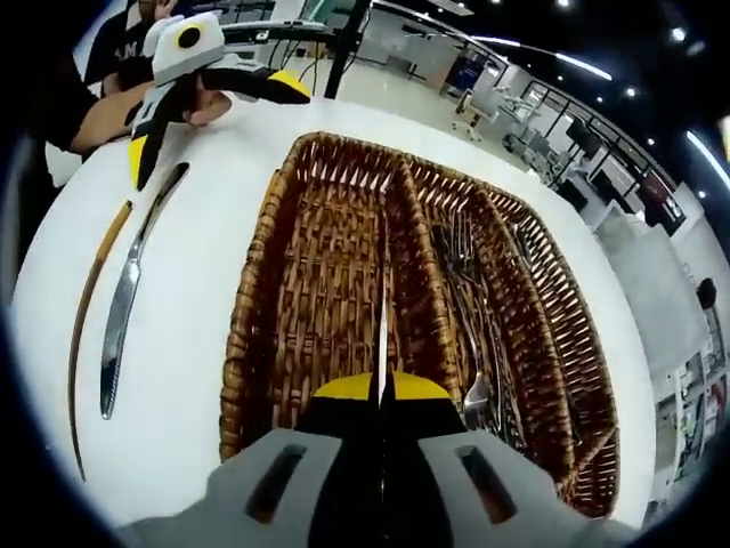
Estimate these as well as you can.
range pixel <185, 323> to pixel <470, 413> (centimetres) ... 18
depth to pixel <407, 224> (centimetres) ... 15
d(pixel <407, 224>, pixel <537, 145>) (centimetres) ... 513
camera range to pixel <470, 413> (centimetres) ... 12
